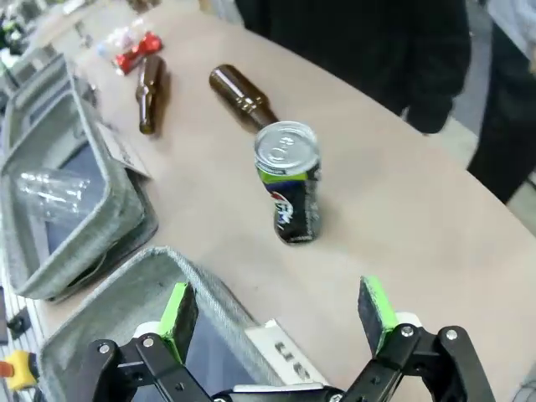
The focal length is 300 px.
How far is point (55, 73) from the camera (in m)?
0.613
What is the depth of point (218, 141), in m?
0.439
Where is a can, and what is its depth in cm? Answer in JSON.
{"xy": [287, 154], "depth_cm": 24.3}
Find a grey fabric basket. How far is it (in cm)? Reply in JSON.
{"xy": [131, 299], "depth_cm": 30.4}
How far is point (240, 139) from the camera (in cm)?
43.2
